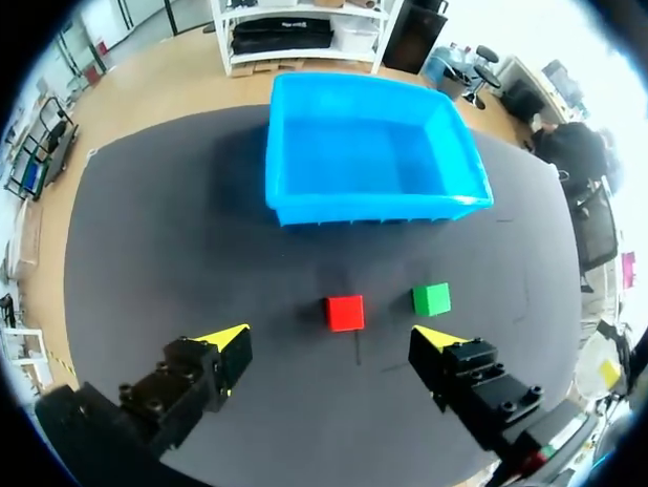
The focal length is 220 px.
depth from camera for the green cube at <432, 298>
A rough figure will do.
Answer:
It's roughly 193 millimeters from the lens.
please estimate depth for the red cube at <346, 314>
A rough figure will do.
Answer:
That's 184 millimeters.
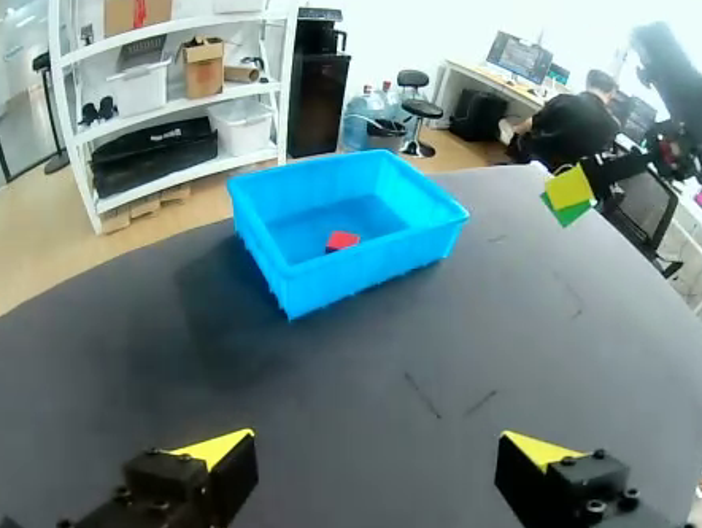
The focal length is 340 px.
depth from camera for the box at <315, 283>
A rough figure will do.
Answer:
It's roughly 298 millimeters from the lens.
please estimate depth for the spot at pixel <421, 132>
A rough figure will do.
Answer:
That's 2698 millimeters.
